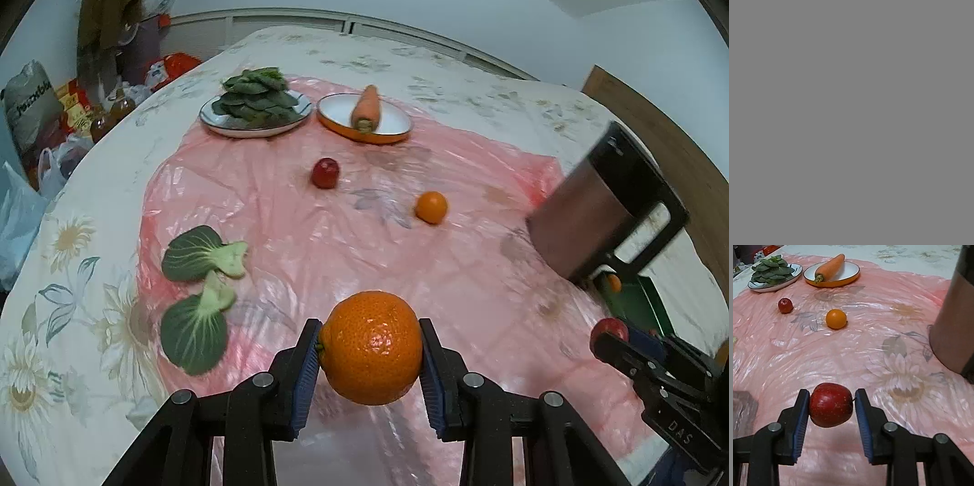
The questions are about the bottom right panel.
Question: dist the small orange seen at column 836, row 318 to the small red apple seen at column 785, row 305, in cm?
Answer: My estimate is 13.1 cm.

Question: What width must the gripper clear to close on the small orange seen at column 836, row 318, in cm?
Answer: Just about 4.2 cm.

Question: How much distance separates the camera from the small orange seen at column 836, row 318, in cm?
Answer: Estimated at 33.3 cm.

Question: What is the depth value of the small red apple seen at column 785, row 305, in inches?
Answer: Estimated at 15.1 in.

